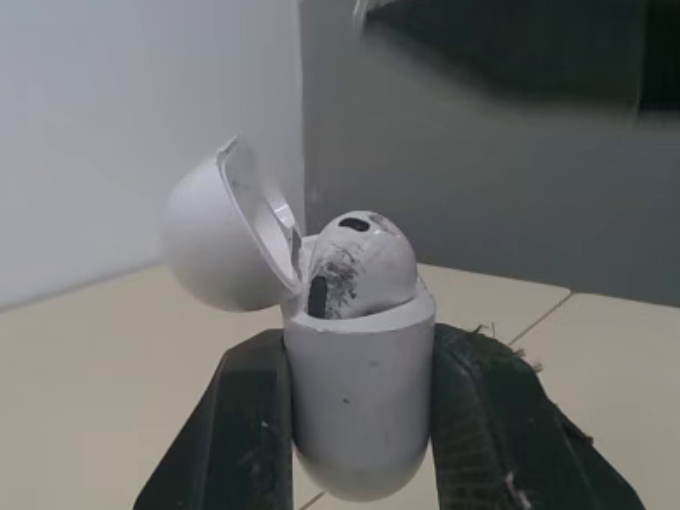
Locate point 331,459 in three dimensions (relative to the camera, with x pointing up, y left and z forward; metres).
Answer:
(-0.026, 0.001, 0.086)

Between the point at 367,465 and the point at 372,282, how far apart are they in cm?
2.3

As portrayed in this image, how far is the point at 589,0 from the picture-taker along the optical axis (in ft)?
0.35

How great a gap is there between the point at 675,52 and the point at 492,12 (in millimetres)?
31

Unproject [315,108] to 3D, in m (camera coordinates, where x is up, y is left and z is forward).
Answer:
(0.185, 0.032, 0.878)

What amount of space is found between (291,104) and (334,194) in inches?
4.94

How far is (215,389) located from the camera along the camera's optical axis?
0.255 ft

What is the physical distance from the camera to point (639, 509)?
0.06 metres

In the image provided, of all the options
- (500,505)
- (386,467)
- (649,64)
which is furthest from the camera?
(649,64)

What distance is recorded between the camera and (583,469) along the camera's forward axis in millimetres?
65

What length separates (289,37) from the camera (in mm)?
852

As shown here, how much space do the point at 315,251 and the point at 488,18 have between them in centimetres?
4.9

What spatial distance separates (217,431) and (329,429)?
0.02 m

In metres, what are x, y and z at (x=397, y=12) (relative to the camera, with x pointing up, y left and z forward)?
(0.037, -0.009, 0.108)

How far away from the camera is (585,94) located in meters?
0.11

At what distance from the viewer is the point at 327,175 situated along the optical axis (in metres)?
0.89

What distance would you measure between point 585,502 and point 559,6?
75 millimetres

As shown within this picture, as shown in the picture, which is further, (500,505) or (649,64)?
(649,64)

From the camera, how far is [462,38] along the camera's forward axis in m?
0.11

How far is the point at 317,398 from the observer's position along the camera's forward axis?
3.26 inches

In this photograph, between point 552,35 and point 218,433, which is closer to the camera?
point 218,433

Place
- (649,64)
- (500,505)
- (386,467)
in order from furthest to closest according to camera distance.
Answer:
1. (649,64)
2. (386,467)
3. (500,505)
